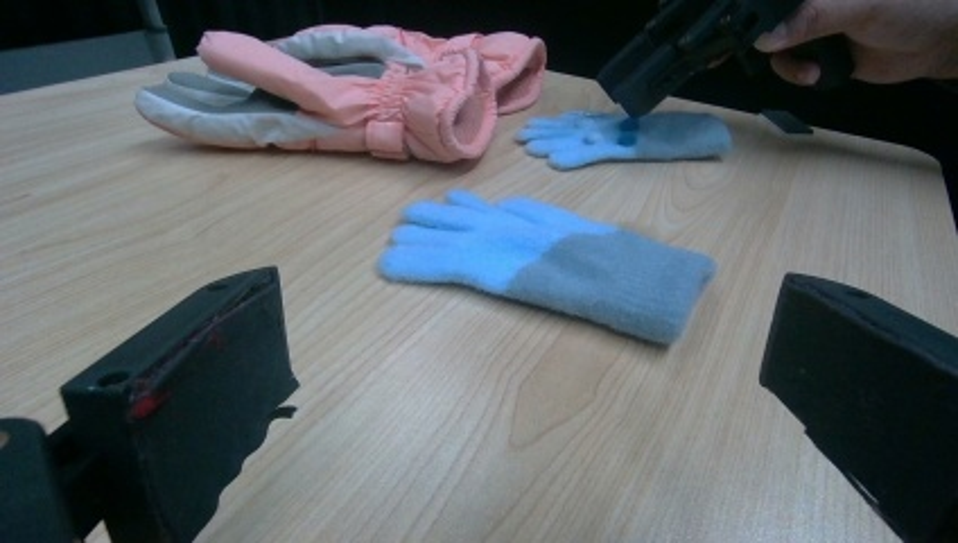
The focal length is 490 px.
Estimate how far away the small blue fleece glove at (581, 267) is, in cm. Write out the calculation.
Real size ≈ 12.9 cm
Opposite edges: (400, 225), (699, 295)
Size in pixels = √((699 − 400)² + (295 − 225)²) = 307 px
Distance = focal length × real size ÷ size in pixels = 490 × 12.9 ÷ 307 = 20.6 cm
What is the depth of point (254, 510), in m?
0.127
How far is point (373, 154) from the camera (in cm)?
28.6
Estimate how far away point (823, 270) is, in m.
0.223
